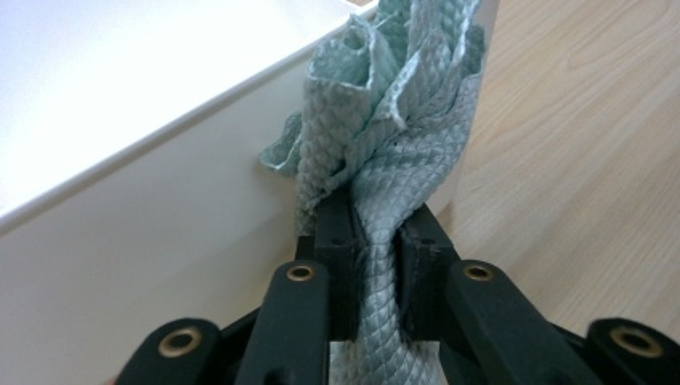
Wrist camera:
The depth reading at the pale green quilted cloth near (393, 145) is 9.0 cm.
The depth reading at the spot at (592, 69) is 26.5 cm.
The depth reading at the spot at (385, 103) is 8.5 cm.
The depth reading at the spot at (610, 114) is 23.6 cm.
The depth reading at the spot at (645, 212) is 19.2 cm.
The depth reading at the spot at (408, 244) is 7.9 cm.
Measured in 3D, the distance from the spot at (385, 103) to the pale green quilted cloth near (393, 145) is 1.1 cm.
